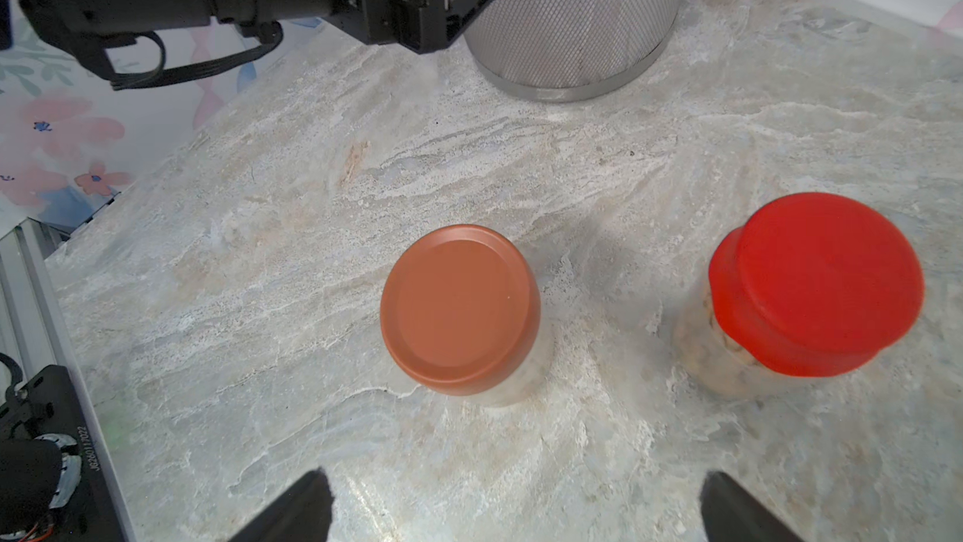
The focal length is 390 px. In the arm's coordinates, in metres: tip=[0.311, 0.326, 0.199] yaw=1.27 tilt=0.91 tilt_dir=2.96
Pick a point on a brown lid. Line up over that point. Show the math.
Brown lid: pixel (462, 303)
Spot straight below the gripper: (567, 474)
Offset right in the image ≈ -0.044 m
Offset up in the image ≈ 0.075 m
Image right, in the arm's axes = (cos(yaw), sin(yaw)) = (cos(1.27), sin(1.27)) = (0.296, 0.955)
Image up, in the arm's axes = (-sin(yaw), cos(yaw)) = (-0.955, 0.296)
Move = offset right · image right + offset up · image up = -0.044 · (0.296, 0.955) + 0.075 · (-0.955, 0.296) = (-0.085, -0.020) m
Goal = tip + move = (0.311, 0.326) + (-0.085, -0.020) = (0.226, 0.306) m
Distance to move = √((-0.085)² + (-0.020)²) = 0.087 m
Lined up to begin with (within 0.02 m)? 0.087 ≥ 0.02, so no
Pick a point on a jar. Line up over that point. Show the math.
Jar: pixel (807, 296)
Spot straight below the gripper: (567, 474)
Offset right in the image ≈ 0.104 m
Offset up in the image ≈ 0.062 m
Image right, in the arm's axes = (cos(yaw), sin(yaw)) = (cos(1.27), sin(1.27)) = (0.296, 0.955)
Image up, in the arm's axes = (-sin(yaw), cos(yaw)) = (-0.955, 0.296)
Move = offset right · image right + offset up · image up = 0.104 · (0.296, 0.955) + 0.062 · (-0.955, 0.296) = (-0.028, 0.118) m
Goal = tip + move = (0.311, 0.326) + (-0.028, 0.118) = (0.283, 0.444) m
Distance to move = √((-0.028)² + 0.118²) = 0.121 m
Lined up to begin with (within 0.02 m)? 0.121 ≥ 0.02, so no
